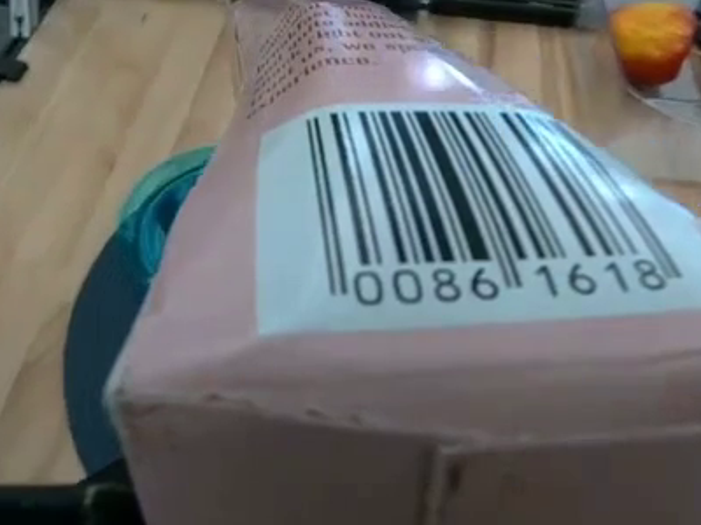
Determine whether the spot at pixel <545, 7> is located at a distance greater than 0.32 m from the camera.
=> yes
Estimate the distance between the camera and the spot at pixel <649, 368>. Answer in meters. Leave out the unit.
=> 0.051
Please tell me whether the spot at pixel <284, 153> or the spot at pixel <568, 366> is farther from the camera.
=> spot at pixel <284, 153>
